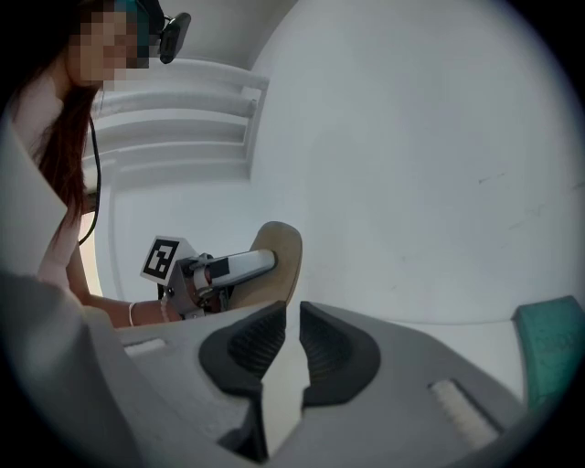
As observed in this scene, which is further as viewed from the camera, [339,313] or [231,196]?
[231,196]

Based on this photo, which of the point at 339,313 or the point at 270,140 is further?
the point at 270,140

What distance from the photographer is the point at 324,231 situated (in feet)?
1.705

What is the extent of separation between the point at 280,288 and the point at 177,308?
0.134m

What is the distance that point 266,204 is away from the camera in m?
0.855

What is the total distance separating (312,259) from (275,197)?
397 millimetres

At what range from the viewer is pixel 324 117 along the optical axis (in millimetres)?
417

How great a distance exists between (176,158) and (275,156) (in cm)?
77.0

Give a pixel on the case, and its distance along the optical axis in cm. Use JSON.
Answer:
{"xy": [282, 252], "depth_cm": 19.1}

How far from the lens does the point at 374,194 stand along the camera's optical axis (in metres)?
0.349

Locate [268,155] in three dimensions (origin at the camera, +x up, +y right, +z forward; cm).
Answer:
(46.4, -15.1, 76.5)

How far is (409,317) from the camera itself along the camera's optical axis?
28.6 centimetres

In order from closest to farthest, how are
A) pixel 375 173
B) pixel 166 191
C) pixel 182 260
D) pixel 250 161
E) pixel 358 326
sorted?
1. pixel 358 326
2. pixel 182 260
3. pixel 375 173
4. pixel 166 191
5. pixel 250 161

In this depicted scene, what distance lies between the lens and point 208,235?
0.821 meters

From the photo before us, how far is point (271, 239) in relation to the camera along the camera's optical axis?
0.657 ft

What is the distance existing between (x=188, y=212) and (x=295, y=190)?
2.340 feet

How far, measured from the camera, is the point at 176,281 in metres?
0.130

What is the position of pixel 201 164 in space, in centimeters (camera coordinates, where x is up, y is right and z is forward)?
(51.7, -69.0, 86.5)
